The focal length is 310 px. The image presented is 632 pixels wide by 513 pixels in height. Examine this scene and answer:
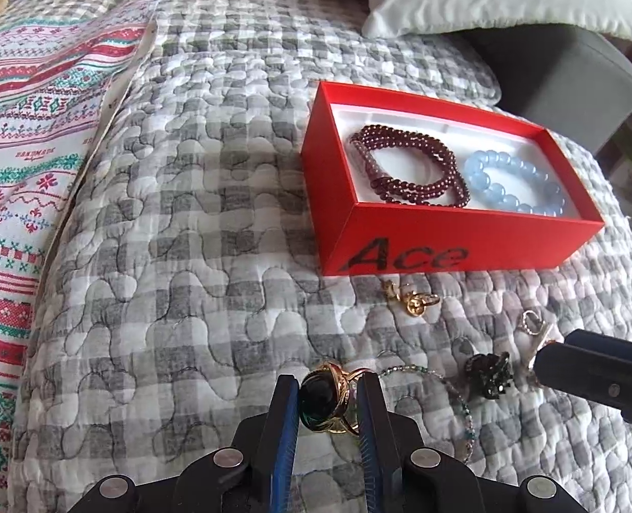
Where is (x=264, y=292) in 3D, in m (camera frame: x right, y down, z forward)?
(-0.025, 0.017, 0.181)

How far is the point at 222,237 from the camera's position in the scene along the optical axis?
7.57 inches

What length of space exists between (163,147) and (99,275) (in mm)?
96

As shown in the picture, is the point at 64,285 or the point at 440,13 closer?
the point at 64,285

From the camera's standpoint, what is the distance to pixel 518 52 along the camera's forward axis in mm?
391

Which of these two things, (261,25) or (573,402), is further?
(261,25)

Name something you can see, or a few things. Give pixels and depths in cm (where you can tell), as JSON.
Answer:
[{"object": "gold ring", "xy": [326, 401]}, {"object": "quilt", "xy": [187, 225], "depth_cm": 19.2}]

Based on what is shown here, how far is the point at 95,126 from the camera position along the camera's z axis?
26.2 centimetres

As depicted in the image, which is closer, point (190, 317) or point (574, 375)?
point (574, 375)

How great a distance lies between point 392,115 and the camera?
215 mm

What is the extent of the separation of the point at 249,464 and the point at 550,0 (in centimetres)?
51.3

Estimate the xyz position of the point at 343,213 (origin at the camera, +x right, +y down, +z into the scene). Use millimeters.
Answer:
(12, -18, 161)

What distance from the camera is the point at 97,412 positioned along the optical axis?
0.437 feet

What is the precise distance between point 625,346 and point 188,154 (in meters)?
0.273

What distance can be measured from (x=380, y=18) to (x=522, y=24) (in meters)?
0.179

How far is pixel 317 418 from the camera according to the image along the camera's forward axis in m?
0.116

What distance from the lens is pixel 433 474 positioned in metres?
0.068

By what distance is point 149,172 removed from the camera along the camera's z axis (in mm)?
209
